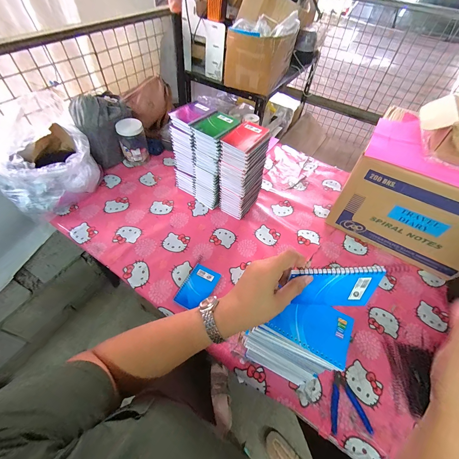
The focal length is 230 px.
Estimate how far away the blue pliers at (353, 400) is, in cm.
52.2
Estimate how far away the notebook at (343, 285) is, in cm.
34.2
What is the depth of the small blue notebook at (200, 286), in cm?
66.4
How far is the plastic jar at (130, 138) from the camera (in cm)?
95.7
